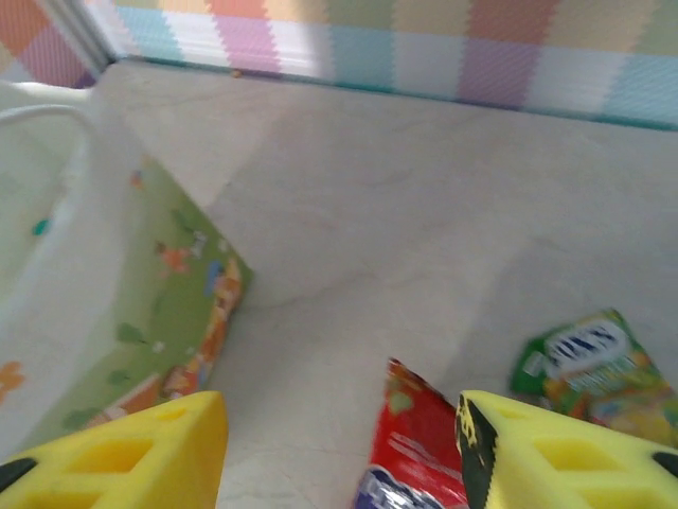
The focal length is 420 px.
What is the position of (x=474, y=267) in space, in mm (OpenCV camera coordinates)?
(149, 13, 443)

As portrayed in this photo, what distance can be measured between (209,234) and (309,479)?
9.32 inches

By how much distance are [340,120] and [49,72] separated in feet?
1.59

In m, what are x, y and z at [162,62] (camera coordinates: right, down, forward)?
(-0.289, -0.327, 0.696)

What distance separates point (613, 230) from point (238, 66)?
56.5cm

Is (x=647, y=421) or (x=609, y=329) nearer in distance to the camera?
(x=647, y=421)

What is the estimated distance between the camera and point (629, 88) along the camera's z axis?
47.9cm

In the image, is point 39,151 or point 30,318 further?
point 39,151

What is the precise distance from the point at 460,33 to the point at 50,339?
510 millimetres

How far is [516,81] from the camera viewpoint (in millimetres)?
517

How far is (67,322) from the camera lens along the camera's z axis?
22.3 cm

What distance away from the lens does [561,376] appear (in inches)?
13.24

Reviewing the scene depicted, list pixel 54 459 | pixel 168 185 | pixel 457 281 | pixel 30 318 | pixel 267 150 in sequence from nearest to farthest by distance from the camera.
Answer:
pixel 54 459 → pixel 30 318 → pixel 168 185 → pixel 457 281 → pixel 267 150

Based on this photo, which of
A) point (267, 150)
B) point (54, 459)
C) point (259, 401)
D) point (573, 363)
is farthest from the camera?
point (267, 150)

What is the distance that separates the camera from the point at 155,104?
633mm

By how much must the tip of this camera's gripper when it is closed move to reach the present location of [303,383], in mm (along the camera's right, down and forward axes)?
(-32, 90, 318)

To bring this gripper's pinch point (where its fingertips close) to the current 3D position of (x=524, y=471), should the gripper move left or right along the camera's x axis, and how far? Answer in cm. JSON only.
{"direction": "right", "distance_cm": 2.7}

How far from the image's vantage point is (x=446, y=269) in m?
0.45

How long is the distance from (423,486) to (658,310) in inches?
11.66

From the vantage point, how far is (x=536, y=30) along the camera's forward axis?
1.505 ft

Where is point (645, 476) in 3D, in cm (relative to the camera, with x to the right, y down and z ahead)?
(4.4, 3.1, 5.8)

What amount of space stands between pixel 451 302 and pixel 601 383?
144 mm

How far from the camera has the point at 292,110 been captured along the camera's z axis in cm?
58.7

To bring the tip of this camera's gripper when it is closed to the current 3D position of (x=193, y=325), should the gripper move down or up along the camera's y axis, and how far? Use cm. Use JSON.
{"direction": "down", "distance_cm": 2.4}

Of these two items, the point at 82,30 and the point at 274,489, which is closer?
the point at 274,489

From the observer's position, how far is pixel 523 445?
0.07 m

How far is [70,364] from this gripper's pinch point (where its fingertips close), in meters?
0.21
